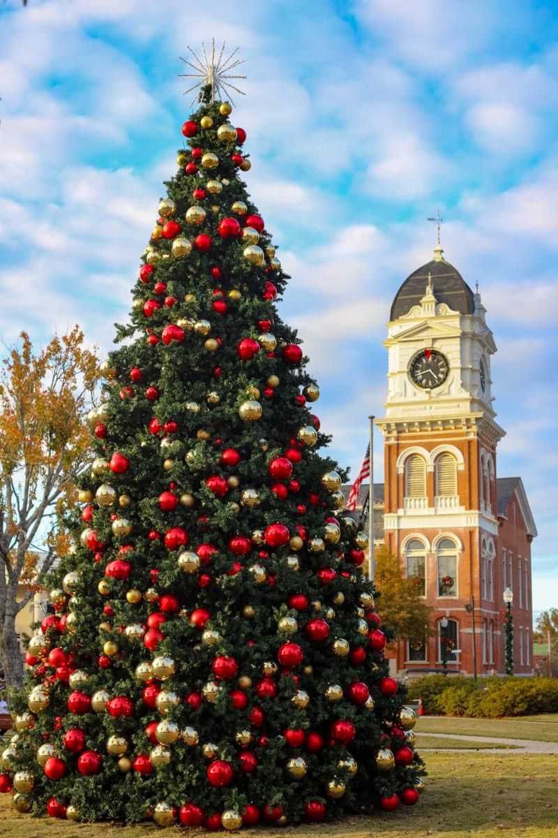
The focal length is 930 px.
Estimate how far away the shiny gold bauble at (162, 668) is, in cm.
778.1
